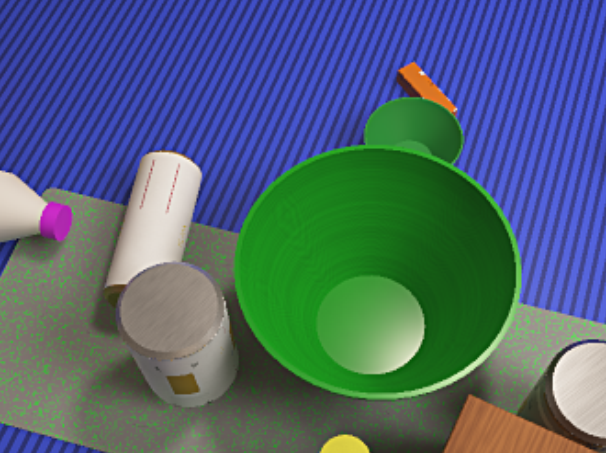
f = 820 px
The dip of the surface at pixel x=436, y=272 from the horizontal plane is 59 deg.
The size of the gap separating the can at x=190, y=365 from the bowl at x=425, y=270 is 10 millimeters.
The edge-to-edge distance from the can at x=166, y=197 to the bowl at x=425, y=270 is 82 millimeters.
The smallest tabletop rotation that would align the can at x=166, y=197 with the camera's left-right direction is 81 deg.
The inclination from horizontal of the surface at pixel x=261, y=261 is 67 deg.
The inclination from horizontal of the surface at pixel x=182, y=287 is 0 deg.
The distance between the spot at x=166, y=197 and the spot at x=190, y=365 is 168 millimeters.
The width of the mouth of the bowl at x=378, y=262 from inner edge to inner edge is 194 millimeters.
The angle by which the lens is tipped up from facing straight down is 31 deg.
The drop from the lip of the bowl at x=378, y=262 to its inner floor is 106 millimeters.
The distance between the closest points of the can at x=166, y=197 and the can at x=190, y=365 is 6 millimeters.
